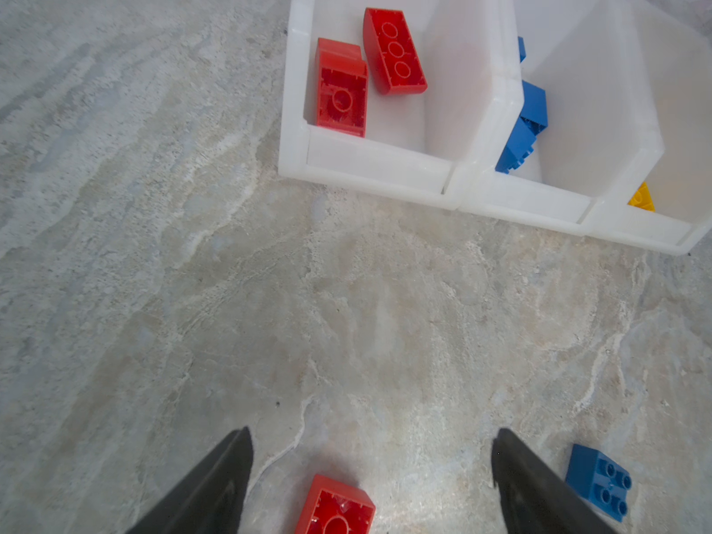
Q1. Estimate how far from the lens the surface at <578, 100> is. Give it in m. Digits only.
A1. 0.245

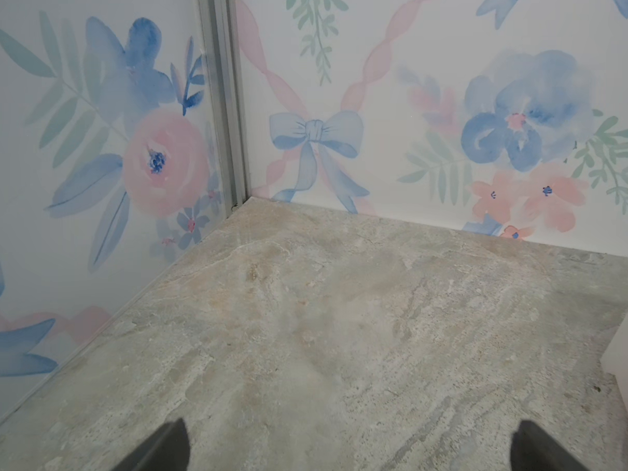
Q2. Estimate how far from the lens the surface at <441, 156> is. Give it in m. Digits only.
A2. 0.474

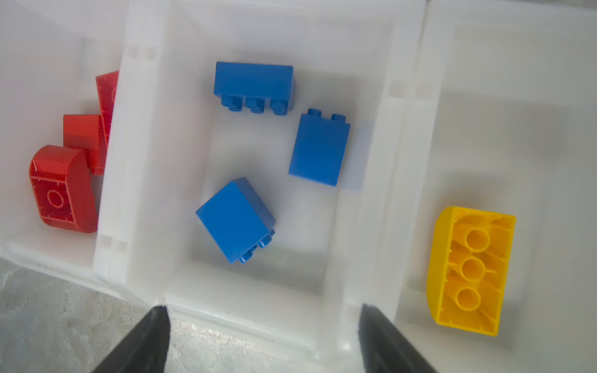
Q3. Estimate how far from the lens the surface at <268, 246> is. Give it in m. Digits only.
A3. 0.200

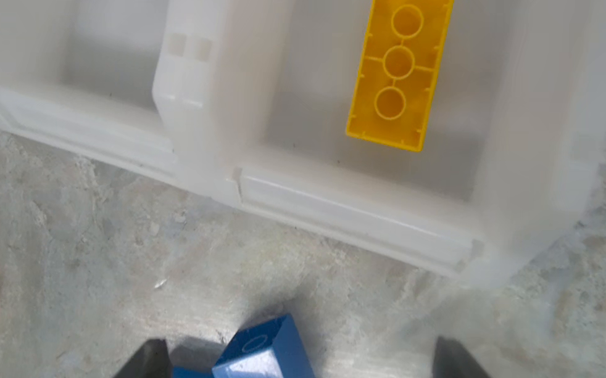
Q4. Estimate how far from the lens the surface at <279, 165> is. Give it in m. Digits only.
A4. 0.173

